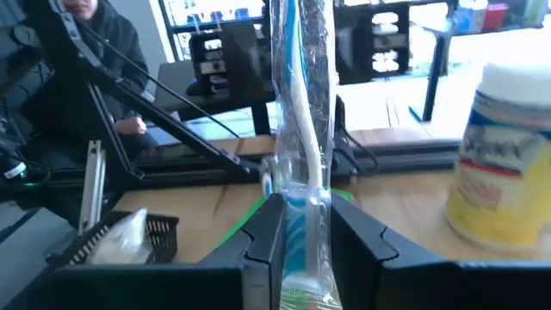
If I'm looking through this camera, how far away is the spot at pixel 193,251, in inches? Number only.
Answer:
14.7
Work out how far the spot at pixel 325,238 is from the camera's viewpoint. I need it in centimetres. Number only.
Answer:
9.2
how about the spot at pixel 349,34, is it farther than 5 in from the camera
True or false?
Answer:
true
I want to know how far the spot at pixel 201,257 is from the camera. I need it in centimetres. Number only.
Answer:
36.3
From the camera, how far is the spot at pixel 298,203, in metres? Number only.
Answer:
0.094
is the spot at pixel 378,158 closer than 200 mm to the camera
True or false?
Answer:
false
